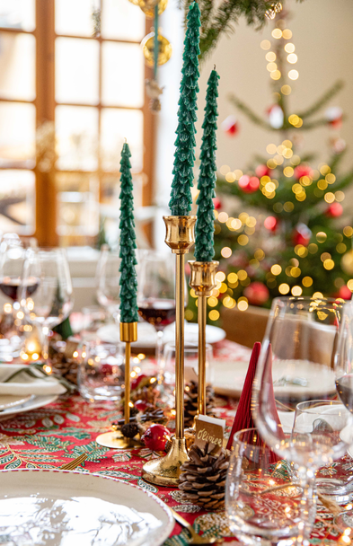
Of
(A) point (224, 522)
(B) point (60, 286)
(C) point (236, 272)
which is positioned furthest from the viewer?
(C) point (236, 272)

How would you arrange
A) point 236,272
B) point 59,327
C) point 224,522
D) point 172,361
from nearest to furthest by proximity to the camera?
point 224,522
point 172,361
point 59,327
point 236,272

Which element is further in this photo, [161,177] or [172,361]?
[161,177]

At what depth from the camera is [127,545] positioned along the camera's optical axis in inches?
17.5

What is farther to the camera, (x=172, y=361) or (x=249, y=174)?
(x=249, y=174)

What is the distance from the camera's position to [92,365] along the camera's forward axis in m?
0.93

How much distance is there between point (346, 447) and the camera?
1.53 feet

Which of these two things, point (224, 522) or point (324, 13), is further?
point (324, 13)

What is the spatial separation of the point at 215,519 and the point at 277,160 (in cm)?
273

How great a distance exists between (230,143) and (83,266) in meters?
1.16

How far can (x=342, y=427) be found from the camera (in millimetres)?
512

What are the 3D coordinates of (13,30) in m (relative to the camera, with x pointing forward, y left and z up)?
(3.46, 0.96, 1.43)

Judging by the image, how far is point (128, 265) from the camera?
738mm

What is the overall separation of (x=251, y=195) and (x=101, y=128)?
4.13 ft

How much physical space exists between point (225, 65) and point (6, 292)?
2678mm

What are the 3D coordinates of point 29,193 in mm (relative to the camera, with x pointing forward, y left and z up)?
(3600, 913, 492)

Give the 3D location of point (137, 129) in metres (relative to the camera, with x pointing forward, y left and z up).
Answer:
(3.81, 0.25, 0.93)

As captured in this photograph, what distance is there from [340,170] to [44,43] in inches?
80.0

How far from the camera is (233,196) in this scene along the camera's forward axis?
9.84 ft

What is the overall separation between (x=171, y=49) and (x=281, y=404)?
2.75ft

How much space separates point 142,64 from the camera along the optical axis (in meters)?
3.78

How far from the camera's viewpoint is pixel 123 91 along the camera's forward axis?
3761 mm

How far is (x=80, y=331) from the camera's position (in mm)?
1456
